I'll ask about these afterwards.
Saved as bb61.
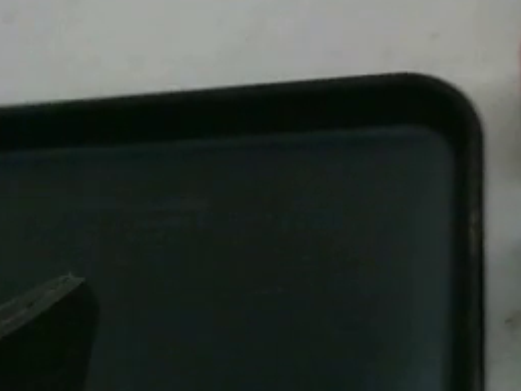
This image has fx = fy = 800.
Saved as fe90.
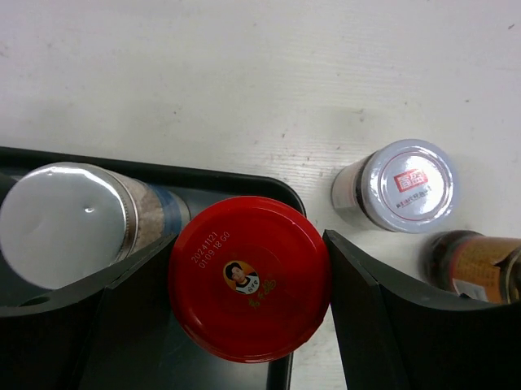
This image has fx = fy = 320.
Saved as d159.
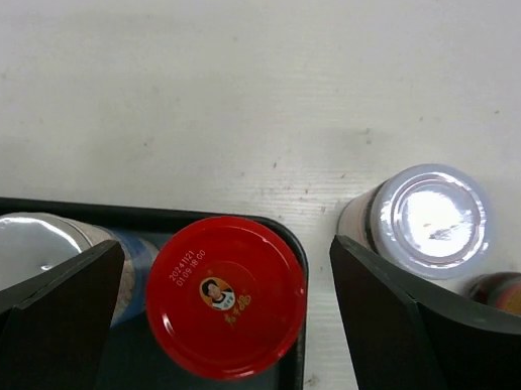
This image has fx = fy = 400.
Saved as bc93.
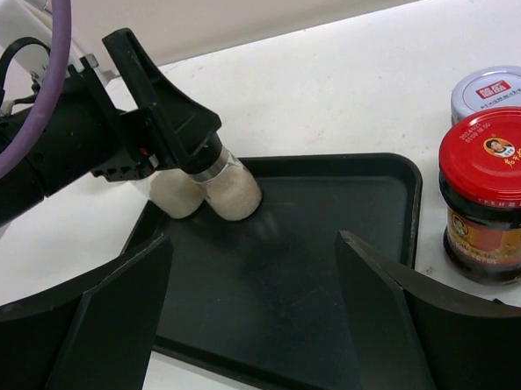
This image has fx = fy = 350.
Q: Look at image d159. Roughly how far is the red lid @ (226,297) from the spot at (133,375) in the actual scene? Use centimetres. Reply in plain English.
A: Looks like 16.6 centimetres.
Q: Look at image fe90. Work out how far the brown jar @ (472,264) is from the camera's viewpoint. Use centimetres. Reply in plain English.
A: It's roughly 23.0 centimetres from the lens.
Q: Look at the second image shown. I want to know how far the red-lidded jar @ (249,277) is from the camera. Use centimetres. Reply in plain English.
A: Looks like 12.8 centimetres.
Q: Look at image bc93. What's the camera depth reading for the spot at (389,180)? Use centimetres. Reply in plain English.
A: Approximately 35.8 centimetres.
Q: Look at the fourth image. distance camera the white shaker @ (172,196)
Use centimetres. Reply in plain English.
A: The depth is 42.4 centimetres.
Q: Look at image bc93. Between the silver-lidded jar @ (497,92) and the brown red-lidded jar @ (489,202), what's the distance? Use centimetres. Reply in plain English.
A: Close to 12.3 centimetres.
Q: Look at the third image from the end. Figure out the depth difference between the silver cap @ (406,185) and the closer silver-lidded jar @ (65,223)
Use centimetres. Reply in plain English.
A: Depth difference is 6.1 centimetres.
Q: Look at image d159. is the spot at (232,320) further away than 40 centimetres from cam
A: no
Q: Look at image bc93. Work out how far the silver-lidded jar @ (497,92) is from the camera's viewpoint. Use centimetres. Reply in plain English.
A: Looks like 25.2 centimetres.
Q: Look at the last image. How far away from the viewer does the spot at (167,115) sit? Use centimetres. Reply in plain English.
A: Roughly 25.4 centimetres.
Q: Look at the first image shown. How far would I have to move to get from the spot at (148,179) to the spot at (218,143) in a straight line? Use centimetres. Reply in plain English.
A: That's roughly 3.9 centimetres.
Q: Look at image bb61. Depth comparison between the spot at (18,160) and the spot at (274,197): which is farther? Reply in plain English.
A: Looks like the spot at (18,160).
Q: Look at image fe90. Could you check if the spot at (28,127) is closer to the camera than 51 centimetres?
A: yes
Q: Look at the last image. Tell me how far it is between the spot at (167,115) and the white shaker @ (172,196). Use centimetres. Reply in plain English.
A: They're about 18.5 centimetres apart.
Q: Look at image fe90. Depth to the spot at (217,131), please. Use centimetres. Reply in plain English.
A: It's roughly 29.7 centimetres from the lens.
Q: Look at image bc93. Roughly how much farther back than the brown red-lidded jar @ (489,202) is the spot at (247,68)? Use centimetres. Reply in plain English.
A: The spot at (247,68) sits 42.4 centimetres further back.
